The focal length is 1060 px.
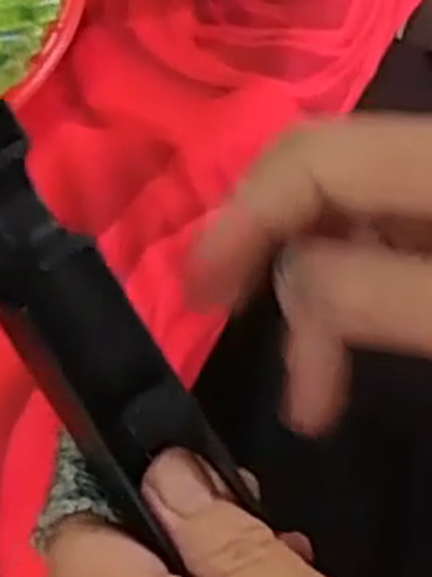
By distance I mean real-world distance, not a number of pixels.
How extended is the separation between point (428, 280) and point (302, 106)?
9.65 inches

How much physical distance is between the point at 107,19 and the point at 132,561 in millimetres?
332

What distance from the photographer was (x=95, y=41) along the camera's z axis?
48.1cm

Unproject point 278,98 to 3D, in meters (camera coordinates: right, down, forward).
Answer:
(0.028, -0.086, 0.478)

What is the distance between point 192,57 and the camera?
18.88 inches

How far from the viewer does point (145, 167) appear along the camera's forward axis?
446 millimetres

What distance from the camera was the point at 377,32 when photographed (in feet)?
1.718

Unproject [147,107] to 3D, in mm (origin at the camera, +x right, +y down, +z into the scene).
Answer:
(-30, -80, 463)

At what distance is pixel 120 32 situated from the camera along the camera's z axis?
494 millimetres

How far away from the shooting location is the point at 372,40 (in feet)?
1.712

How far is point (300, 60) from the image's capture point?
0.489 m

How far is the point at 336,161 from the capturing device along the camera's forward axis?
0.852 feet

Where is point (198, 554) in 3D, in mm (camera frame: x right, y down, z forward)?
(-4, 59, 239)

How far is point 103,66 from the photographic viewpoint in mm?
476
